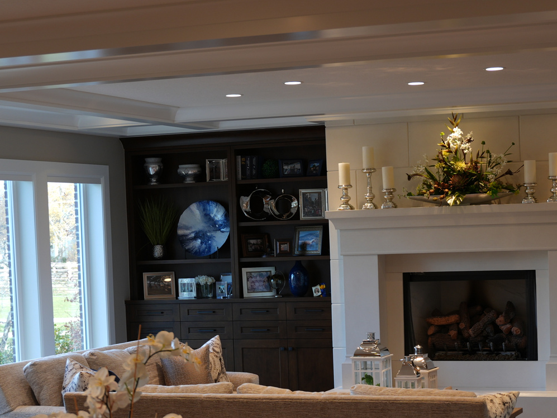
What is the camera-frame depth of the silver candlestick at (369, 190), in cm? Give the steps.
Opposite edges: (366, 167), (369, 209)
Real span across the view ≈ 36.3 cm
Span in the image = √((369 − 366)² + (209 − 167)²) = 42 px
Focal length ≈ 1360 px
Depth = focal length × real span ÷ span in the image = 1360 × 36.3 ÷ 42 = 1175.4 cm
